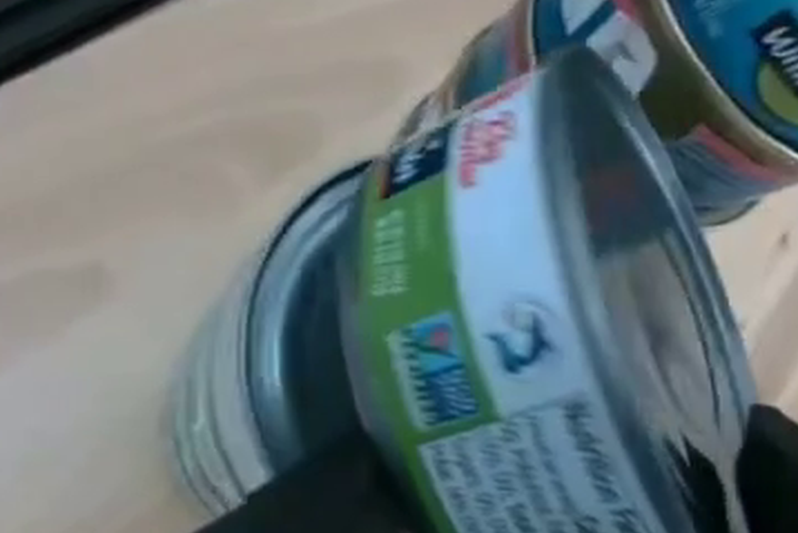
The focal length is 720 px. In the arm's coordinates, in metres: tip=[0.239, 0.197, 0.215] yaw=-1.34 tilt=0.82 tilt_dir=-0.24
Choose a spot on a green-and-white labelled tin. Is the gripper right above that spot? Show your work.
Green-and-white labelled tin: at (542, 427)
Spot straight below the gripper: (570, 448)
Error right in the image ≈ -0.018 m
Error up in the image ≈ -0.004 m
Image right, in the arm's axes = (cos(yaw), sin(yaw)) = (cos(-1.34), sin(-1.34)) = (0.229, -0.973)
Image up, in the arm's axes = (-sin(yaw), cos(yaw)) = (0.973, 0.229)
Move = error right * image right + error up * image up = -0.018 * (0.229, -0.973) + (-0.004) * (0.973, 0.229) = (-0.008, 0.017) m
Goal = tip + move = (0.239, 0.197) + (-0.008, 0.017) = (0.231, 0.214) m
Distance to move = sqrt((-0.008)^2 + 0.017^2) = 0.019 m
Lined up (within 0.02 m)? 0.019 < 0.02, so yes
